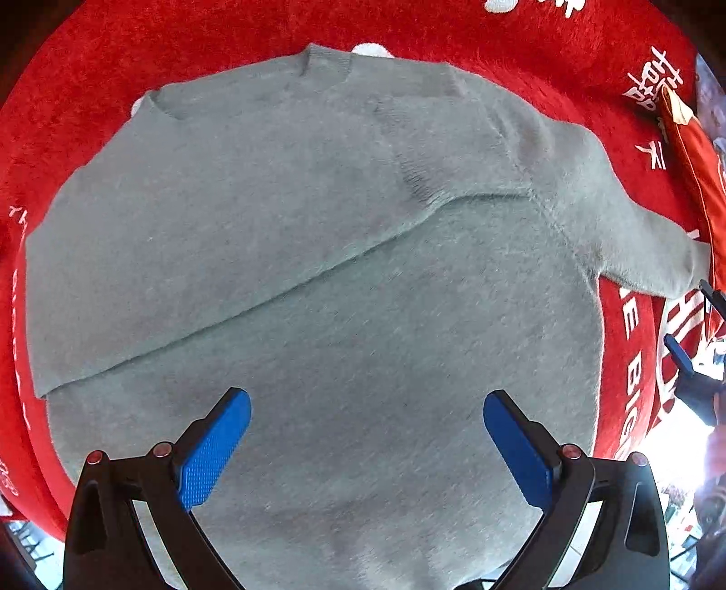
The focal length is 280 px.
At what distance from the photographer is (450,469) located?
0.453ft

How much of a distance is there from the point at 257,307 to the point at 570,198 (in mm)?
228

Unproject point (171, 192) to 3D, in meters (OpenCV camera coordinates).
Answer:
(-0.122, -0.073, 0.135)

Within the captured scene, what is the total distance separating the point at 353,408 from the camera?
13.7cm

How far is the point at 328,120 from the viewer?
148 mm

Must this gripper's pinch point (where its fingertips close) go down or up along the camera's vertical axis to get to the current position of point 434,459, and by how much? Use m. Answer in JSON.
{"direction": "down", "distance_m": 0.050}

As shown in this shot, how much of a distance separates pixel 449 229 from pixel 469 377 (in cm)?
8.3

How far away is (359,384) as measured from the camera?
138 mm

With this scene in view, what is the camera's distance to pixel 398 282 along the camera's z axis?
0.472ft

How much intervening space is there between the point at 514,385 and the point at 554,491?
101 mm

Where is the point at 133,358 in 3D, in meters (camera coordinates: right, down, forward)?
(-0.142, 0.031, 0.126)

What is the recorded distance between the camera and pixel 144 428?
0.124m

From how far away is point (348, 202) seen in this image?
0.473 feet

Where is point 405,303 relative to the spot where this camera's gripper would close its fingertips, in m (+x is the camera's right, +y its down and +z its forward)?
(0.021, -0.037, 0.013)

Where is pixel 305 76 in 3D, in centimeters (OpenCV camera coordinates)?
(-4.5, -17.2, 15.3)

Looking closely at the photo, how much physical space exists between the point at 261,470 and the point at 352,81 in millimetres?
260

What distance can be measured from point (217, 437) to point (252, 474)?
7.1 cm

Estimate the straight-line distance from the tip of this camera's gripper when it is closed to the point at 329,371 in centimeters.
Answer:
1.9

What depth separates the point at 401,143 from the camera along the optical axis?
15.0 cm

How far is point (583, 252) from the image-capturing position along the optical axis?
6.18 inches

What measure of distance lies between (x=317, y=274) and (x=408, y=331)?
55 mm

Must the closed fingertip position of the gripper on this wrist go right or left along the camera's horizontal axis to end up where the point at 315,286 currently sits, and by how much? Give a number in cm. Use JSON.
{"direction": "left", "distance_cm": 2.5}
